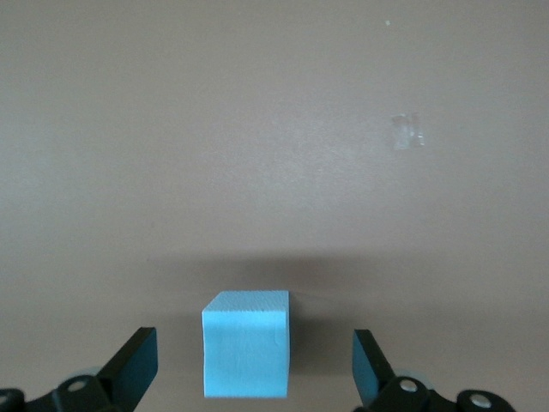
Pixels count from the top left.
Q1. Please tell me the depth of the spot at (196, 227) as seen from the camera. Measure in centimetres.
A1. 28.1cm

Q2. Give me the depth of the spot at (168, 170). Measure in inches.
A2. 11.1in

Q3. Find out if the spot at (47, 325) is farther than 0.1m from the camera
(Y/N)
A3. Y

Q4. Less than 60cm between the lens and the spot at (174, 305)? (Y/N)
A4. Y

